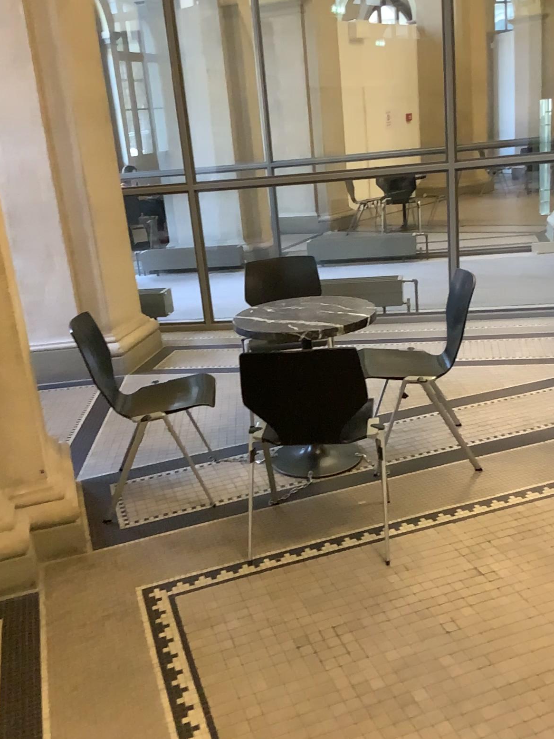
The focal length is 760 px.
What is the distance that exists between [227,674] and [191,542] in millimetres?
809

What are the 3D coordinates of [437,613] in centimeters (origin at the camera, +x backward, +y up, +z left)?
(-240, -77, -51)

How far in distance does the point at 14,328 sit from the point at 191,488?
3.55ft

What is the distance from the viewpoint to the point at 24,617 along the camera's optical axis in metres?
2.62

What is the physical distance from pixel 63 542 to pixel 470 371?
8.67 feet

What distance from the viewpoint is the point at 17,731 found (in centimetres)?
210

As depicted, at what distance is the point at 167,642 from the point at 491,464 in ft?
5.53

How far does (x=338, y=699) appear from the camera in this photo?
208 cm

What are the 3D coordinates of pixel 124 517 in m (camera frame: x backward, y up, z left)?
(-3.23, -0.62, 0.64)

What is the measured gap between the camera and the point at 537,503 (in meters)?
2.99

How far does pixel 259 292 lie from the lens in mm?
4265

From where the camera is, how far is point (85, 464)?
12.7ft

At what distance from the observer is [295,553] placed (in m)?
2.81

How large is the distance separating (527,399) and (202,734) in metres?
2.66

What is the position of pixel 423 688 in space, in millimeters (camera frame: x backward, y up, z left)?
(-2086, -874, -402)

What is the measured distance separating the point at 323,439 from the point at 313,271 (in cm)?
190

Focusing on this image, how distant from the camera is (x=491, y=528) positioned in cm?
285

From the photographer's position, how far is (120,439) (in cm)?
414
